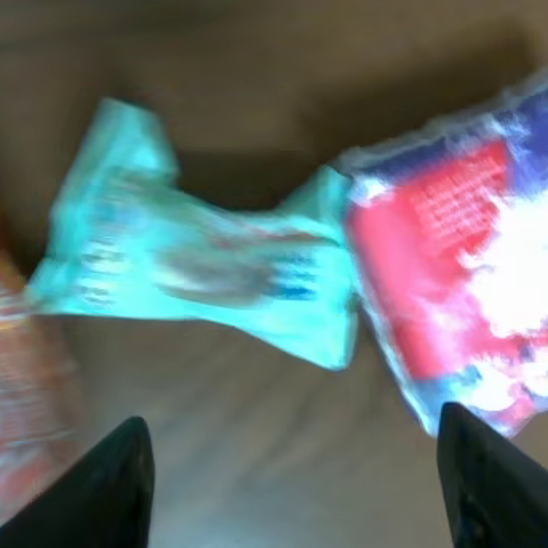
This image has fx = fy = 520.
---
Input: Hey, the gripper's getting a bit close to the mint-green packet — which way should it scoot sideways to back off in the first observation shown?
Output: right
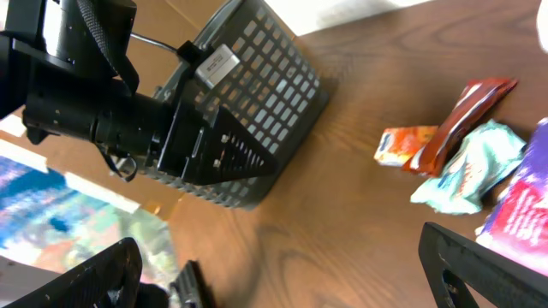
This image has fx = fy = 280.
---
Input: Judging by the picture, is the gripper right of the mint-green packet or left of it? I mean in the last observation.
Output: left
